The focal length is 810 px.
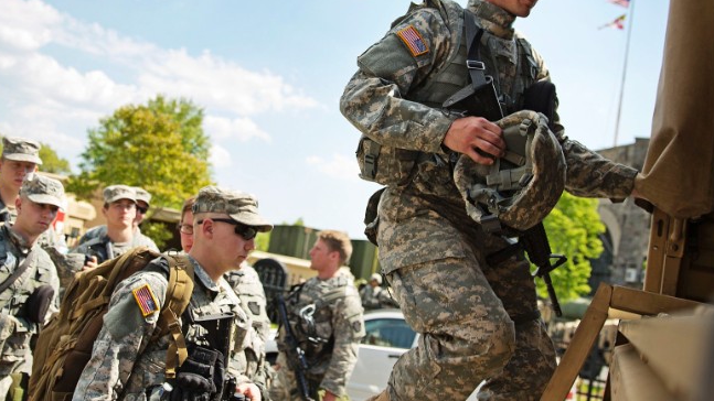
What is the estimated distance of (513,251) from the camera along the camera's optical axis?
9.88 ft

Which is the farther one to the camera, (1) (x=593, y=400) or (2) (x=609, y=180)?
(1) (x=593, y=400)

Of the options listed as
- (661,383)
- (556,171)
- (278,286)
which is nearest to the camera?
(661,383)

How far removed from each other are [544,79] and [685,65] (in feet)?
2.58

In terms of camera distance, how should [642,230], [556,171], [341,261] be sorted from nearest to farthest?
1. [556,171]
2. [341,261]
3. [642,230]

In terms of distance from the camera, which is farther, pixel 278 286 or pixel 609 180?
pixel 278 286

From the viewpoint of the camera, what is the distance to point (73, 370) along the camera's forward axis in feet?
11.5

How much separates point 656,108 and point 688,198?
371 millimetres

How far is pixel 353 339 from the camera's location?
6.33 metres

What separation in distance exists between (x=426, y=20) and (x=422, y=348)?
123 cm

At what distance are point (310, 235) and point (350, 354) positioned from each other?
29396 millimetres

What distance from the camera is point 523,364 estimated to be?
9.85 ft

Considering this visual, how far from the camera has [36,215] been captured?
504 centimetres

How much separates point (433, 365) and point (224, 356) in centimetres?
133

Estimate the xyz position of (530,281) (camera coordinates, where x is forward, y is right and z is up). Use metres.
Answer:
(3.21, 0.68, -0.32)

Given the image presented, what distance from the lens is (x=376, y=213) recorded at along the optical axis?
3330mm

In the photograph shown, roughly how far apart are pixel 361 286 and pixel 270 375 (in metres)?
17.2

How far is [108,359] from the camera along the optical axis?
131 inches

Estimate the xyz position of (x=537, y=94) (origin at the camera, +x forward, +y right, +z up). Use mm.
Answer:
(3051, 682, 403)

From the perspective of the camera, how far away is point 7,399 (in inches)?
189

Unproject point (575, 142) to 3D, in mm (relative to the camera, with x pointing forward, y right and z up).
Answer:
(3012, 810, 217)

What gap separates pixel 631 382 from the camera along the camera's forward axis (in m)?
1.47

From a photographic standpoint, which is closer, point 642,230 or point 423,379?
point 423,379
